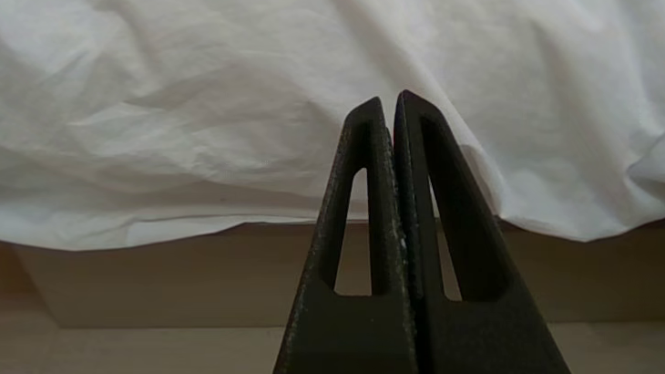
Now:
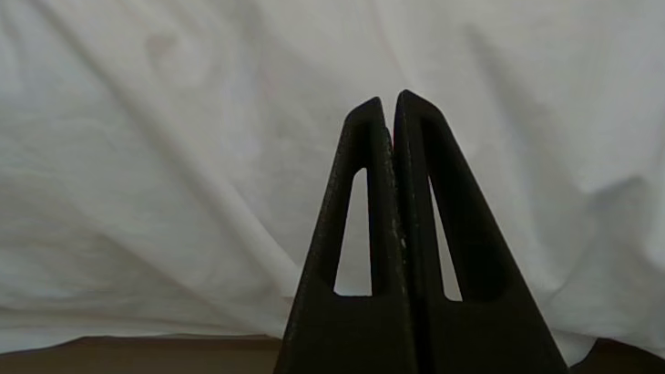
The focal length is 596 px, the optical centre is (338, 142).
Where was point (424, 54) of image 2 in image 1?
out of view
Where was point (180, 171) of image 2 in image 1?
[377, 48]
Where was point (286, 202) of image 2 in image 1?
[456, 72]
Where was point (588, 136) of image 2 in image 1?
out of view
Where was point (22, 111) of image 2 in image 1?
[255, 5]
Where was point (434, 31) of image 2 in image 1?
out of view
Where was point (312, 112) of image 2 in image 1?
out of view
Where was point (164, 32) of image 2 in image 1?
out of view
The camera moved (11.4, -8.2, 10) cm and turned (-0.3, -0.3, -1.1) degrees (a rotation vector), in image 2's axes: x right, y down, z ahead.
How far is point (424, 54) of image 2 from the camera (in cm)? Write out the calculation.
Match in image 1: out of view, so can't triangulate
Depth ≈ 31.2 cm
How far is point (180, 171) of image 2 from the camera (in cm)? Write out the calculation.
Match in image 1: (377, 48)
Lens distortion: small
With the camera's turn undone = (377, 48) rotated by (0.3, 0.3, 1.1) degrees = (382, 46)
Shift in x = 382 - 180 = 202 px
Pixels from centre = 382 - 338 = 44 px
Depth = (focal length × move right - pixels from centre × move ahead) / shift = (596 × 11.4 - 44 × 10) / 202 = (6794.4 - 440) / 202 = 6354.4 / 202 = 31.5 cm
